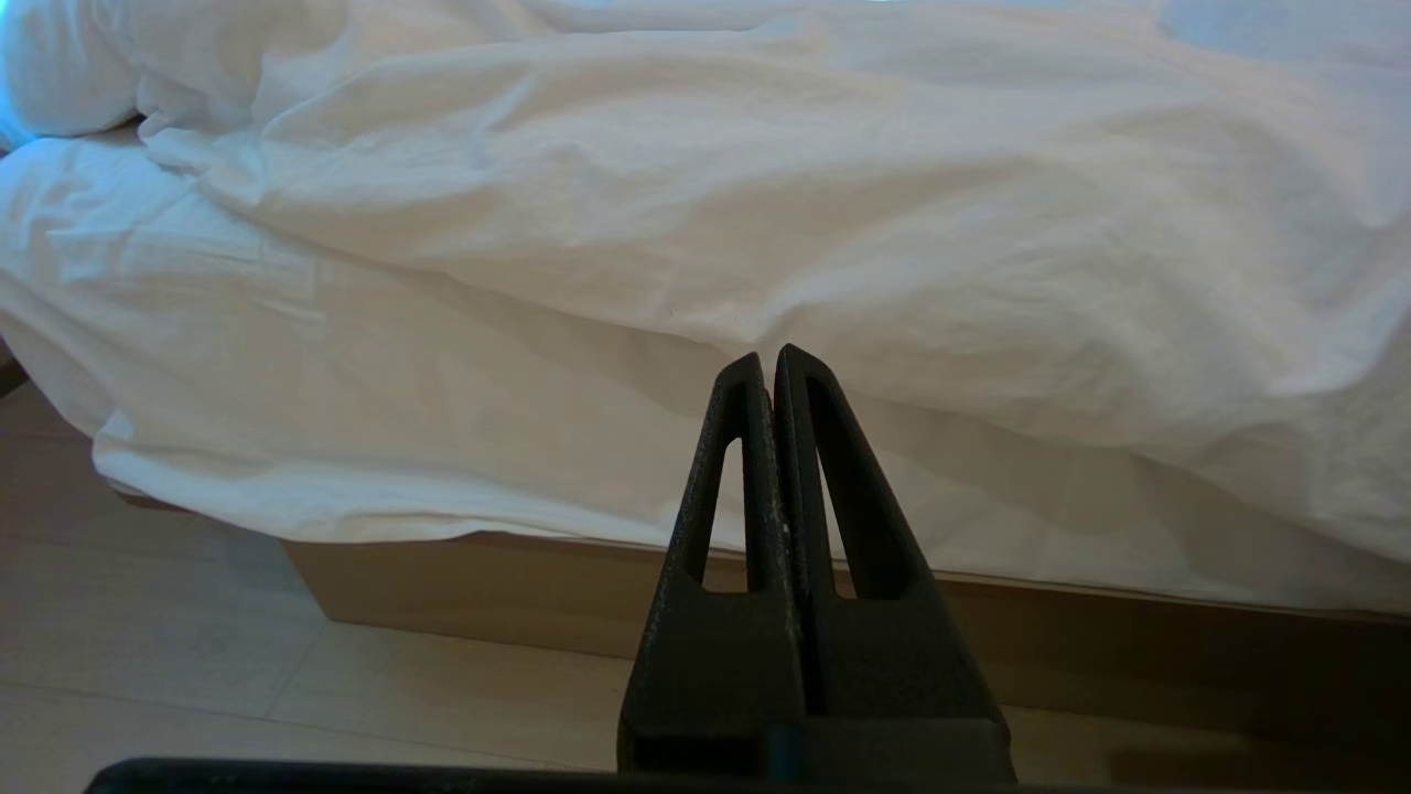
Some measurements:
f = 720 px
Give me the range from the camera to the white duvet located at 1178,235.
34.7 centimetres
